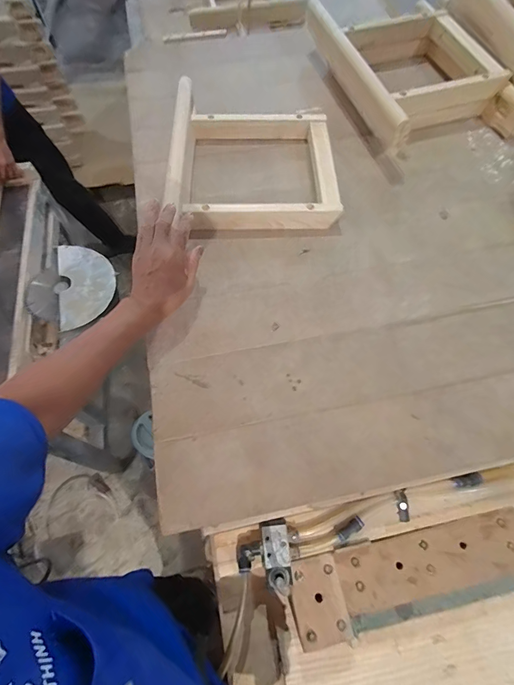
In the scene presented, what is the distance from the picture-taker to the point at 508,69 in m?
0.80

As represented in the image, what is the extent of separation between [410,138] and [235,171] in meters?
0.41

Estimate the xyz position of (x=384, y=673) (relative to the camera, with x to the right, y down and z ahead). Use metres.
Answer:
(0.176, 0.458, 0.498)

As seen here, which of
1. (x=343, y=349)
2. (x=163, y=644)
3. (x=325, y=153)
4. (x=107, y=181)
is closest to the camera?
(x=163, y=644)

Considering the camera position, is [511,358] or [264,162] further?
[264,162]

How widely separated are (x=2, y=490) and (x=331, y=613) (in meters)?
0.43

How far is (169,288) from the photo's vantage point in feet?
1.74

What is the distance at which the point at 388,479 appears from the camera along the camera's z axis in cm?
48.7

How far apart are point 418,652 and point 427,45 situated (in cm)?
129.0

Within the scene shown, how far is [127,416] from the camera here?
1.52m

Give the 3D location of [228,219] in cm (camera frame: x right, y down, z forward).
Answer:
(-5.3, -22.9, 66.9)

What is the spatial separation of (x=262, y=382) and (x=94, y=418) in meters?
1.03

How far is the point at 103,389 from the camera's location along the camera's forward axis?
1.36 meters

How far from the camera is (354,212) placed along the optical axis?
0.72 m

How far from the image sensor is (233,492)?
1.555ft

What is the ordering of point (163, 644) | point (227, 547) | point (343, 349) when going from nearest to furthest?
point (163, 644) → point (227, 547) → point (343, 349)

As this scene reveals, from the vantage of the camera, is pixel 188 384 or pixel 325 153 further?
pixel 325 153

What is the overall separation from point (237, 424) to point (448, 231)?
54.5cm

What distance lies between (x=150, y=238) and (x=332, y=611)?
578mm

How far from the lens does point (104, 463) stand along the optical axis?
1.30m

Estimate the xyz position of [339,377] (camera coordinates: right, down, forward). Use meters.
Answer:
(0.127, 0.054, 0.555)

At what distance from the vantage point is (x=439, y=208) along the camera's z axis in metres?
0.72

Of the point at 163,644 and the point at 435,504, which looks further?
the point at 435,504
